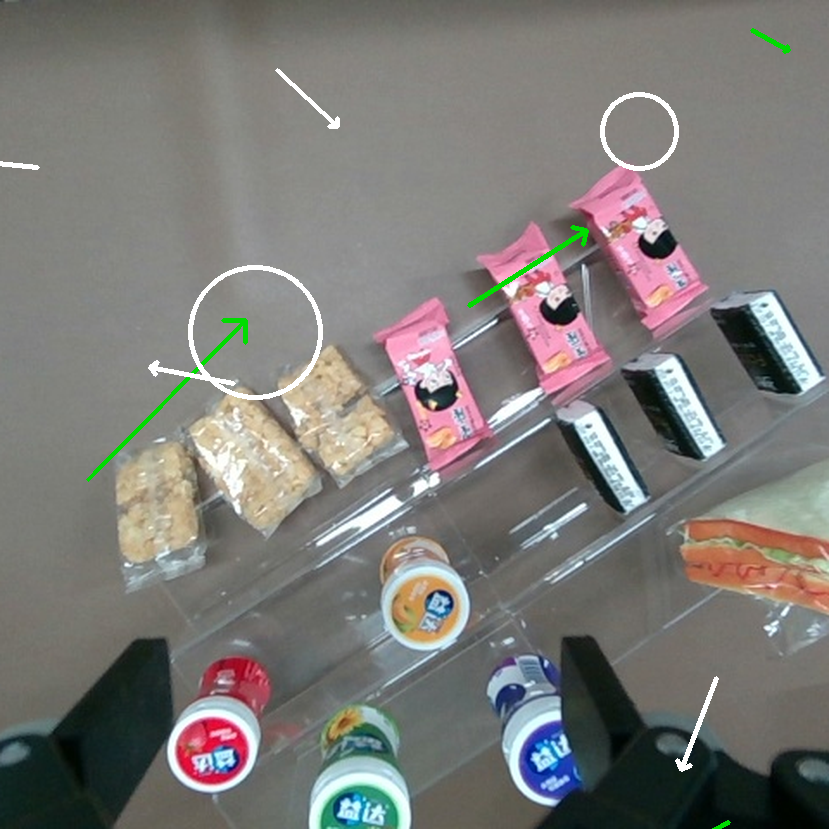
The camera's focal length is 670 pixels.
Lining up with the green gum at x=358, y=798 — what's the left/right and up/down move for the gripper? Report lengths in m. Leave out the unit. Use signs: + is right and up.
-0.02, -0.18
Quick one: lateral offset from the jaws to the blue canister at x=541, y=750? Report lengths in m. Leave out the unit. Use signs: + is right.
+0.08
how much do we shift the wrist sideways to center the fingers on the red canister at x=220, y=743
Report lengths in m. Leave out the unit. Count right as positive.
-0.11
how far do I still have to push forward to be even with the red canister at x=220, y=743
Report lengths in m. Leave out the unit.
0.23
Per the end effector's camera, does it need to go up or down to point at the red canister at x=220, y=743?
down
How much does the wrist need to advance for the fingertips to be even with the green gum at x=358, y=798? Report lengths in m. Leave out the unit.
0.18
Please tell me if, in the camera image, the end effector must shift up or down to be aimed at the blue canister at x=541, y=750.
down
